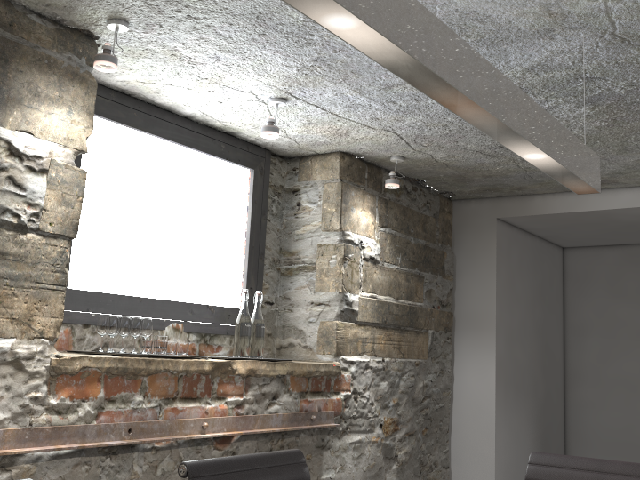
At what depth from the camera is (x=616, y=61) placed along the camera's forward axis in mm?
2693

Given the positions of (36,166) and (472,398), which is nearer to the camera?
(36,166)

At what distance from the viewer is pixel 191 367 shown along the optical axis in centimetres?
303

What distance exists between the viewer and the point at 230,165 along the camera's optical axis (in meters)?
3.90

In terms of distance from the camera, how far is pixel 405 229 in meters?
4.56

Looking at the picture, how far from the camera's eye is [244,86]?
124 inches

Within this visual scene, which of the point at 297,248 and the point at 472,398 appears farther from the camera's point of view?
the point at 472,398

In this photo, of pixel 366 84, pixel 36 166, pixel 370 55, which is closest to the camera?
pixel 370 55

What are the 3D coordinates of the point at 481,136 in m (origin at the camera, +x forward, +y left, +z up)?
(3.67, -0.76, 0.49)

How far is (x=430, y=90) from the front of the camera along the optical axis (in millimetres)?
1544

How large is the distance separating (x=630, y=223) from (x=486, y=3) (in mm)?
3161

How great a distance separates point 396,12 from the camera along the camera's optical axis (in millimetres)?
1333

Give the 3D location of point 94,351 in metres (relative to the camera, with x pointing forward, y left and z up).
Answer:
(3.05, 0.86, -0.42)

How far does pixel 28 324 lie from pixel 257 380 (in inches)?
45.0

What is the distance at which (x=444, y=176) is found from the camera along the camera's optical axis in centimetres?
452

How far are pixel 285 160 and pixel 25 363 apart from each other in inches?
82.4

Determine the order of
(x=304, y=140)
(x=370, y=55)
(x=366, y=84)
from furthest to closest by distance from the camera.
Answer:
(x=304, y=140) → (x=366, y=84) → (x=370, y=55)

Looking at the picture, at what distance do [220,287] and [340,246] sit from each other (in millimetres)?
650

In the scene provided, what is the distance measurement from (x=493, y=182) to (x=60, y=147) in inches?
108

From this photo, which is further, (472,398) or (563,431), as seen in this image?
(563,431)

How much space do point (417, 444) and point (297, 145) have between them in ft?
6.08

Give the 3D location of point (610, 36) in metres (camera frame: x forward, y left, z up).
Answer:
(2.48, -0.93, 0.65)

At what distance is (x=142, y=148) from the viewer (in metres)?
3.42
